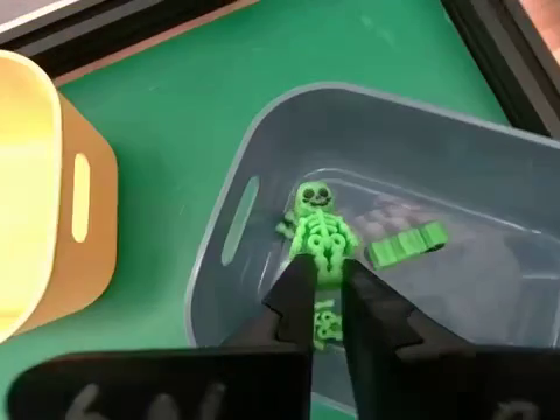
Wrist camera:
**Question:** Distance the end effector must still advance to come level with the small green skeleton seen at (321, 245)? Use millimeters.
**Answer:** 13

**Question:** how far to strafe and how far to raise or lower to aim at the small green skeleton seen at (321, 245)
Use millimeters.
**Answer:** 2 to the left / 4 up

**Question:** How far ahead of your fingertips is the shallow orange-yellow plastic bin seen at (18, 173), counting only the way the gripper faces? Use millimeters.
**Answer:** 91

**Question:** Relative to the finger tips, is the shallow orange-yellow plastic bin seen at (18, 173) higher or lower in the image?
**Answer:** higher

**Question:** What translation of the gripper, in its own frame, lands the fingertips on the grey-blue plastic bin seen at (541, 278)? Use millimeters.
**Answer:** 105 to the right / 35 down / 58 forward

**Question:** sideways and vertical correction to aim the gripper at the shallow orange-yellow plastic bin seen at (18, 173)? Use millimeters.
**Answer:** 151 to the left / 6 up

